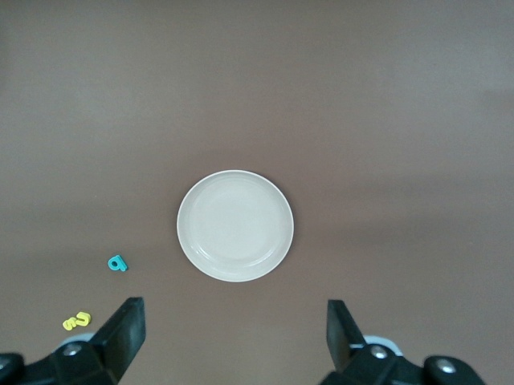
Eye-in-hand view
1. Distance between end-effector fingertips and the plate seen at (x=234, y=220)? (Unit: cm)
The plate seen at (x=234, y=220) is located 38.4 cm from the end effector's fingertips.
